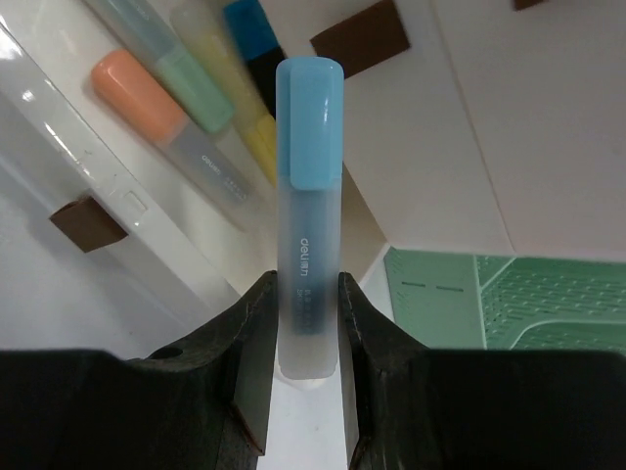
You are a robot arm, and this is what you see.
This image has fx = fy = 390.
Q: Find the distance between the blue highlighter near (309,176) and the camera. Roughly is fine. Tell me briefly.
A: That's 13 centimeters.
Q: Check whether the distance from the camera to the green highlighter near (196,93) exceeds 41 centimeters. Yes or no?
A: No
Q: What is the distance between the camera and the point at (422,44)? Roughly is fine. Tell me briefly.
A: 14 centimeters, roughly.
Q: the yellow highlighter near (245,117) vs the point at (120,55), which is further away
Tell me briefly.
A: That's the yellow highlighter near (245,117).
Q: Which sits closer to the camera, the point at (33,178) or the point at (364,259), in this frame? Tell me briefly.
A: The point at (33,178), by the look of it.
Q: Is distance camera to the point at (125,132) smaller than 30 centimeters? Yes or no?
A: Yes
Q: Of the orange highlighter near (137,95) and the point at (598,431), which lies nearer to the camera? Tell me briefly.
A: The point at (598,431) is in front.
